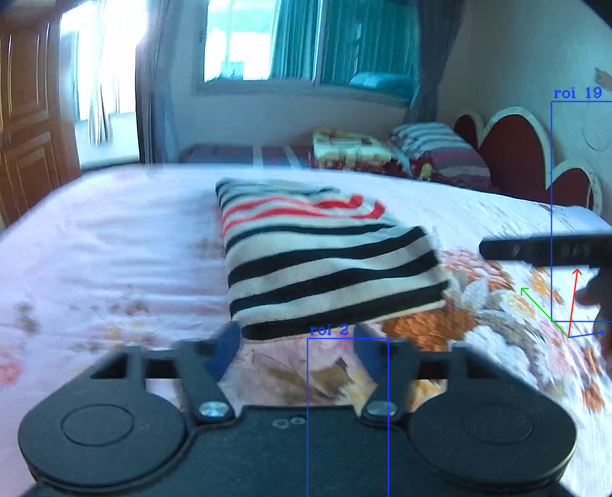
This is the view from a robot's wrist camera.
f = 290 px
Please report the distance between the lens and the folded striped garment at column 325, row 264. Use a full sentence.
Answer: The distance between the lens and the folded striped garment at column 325, row 264 is 259 millimeters.
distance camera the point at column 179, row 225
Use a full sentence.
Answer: The camera depth at the point at column 179, row 225 is 378 millimeters.
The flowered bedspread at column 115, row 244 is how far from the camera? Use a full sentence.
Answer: The flowered bedspread at column 115, row 244 has a depth from the camera of 323 millimeters.
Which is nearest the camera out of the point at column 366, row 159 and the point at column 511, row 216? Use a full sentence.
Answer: Depth-wise, of the point at column 366, row 159 and the point at column 511, row 216, the nearer is the point at column 511, row 216.
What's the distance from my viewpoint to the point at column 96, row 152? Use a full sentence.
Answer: The depth of the point at column 96, row 152 is 2621 millimeters.
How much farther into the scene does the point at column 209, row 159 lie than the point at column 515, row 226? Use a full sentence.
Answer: The extra depth of the point at column 209, row 159 over the point at column 515, row 226 is 1008 millimeters.
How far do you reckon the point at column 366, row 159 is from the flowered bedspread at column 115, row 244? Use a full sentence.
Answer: The point at column 366, row 159 and the flowered bedspread at column 115, row 244 are 1268 millimeters apart.
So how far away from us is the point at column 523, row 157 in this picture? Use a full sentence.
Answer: From the viewpoint of this photo, the point at column 523, row 157 is 1219 millimeters away.
